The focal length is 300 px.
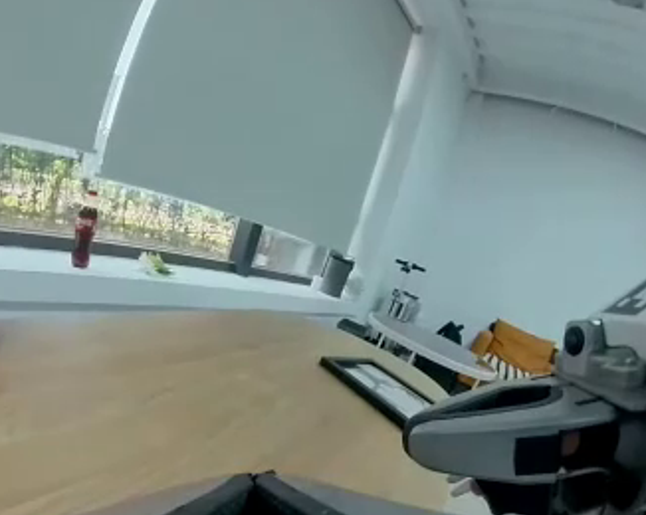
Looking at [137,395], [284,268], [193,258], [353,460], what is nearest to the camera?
[137,395]

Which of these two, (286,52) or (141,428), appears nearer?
(141,428)

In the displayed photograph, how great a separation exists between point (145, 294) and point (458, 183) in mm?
3077

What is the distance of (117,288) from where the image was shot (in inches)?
32.04

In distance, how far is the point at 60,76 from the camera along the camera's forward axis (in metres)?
0.684

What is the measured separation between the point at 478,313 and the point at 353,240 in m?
1.474

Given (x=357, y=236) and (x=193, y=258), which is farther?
(x=357, y=236)

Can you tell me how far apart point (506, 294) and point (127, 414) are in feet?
10.472

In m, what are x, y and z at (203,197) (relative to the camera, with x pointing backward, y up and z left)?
(-1.246, 0.279, 0.505)

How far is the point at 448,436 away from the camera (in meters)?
0.132

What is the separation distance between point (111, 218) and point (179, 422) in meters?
1.182

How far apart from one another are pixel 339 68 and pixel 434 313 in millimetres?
2307

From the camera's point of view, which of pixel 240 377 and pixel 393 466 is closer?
pixel 393 466

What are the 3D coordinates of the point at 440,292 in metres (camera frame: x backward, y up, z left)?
(-3.016, -0.313, -1.184)

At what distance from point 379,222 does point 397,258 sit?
0.470 m

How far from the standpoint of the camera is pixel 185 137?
1109 mm

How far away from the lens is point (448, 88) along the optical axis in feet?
8.533

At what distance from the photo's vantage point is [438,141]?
270.0 cm

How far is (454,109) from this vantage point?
9.382ft

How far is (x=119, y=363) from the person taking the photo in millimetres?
268

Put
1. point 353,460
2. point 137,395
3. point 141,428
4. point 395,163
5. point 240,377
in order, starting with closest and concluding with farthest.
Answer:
point 141,428, point 137,395, point 353,460, point 240,377, point 395,163

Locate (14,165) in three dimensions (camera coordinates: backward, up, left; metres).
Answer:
(-0.715, 0.402, 1.025)

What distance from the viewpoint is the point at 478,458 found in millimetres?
123
